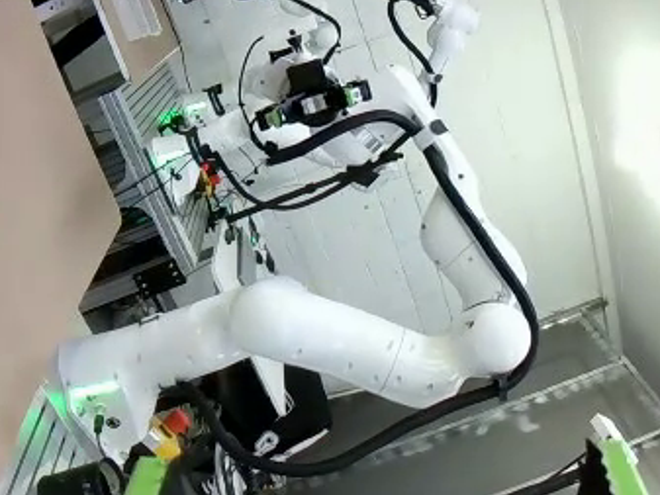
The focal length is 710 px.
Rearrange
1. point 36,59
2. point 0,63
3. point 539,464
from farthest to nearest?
point 539,464, point 36,59, point 0,63

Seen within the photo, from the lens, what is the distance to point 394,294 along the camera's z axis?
4.049m

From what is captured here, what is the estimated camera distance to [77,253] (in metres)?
0.926

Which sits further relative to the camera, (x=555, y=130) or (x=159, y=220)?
(x=555, y=130)

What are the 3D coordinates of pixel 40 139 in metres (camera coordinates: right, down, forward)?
(-0.396, -0.149, 0.911)

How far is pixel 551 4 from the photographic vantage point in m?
3.543

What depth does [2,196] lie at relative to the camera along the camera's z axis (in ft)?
2.478

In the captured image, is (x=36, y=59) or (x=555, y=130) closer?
(x=36, y=59)

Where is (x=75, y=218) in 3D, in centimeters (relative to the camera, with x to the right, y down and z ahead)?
(-35.8, -4.3, 95.7)

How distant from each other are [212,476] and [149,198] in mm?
1020

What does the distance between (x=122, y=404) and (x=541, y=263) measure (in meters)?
3.582

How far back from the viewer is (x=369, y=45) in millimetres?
3625

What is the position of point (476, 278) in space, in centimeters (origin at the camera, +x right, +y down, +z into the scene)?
(20.8, 4.4, 99.3)

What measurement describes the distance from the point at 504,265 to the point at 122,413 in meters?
0.612

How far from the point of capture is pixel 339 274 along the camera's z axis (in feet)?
13.033

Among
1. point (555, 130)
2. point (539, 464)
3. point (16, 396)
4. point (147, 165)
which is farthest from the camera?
point (555, 130)

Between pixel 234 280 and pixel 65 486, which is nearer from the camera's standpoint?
pixel 65 486

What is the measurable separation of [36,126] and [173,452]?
0.598 meters

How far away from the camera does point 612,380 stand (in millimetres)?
3819

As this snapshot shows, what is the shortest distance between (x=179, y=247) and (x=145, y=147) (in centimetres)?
32.0

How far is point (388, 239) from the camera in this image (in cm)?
390.5

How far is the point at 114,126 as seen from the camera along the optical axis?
198.0cm

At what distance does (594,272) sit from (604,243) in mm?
221
